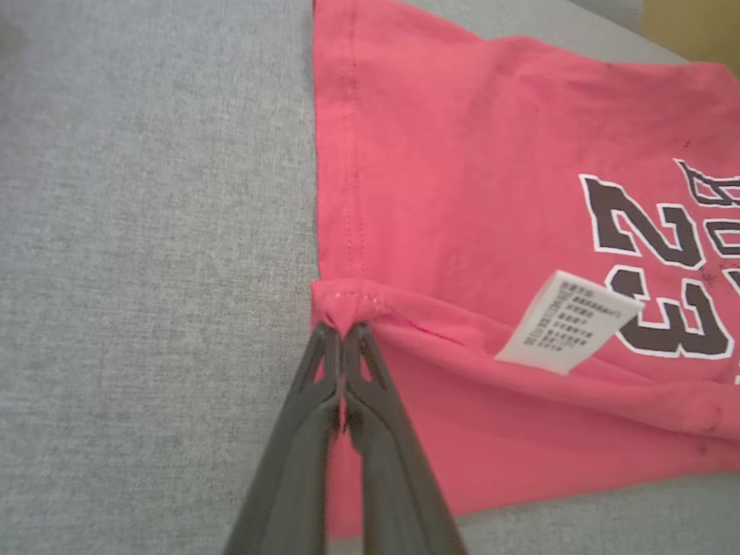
Find the depth of point (625, 18). Measure in millimeters.

527 mm

farther from camera: point (483, 471) or point (480, 48)?

point (480, 48)

What depth does the camera see point (129, 39) at? Measure in millimeters.

150 mm

depth check: point (530, 78) beyond point (454, 388)?

yes

Where along the depth axis is point (157, 216), counting from the camera? Measure in millimeters.

127 mm

How much distance lies between point (129, 39) and point (157, 216), point to point? Measure in millimeters.

81 mm

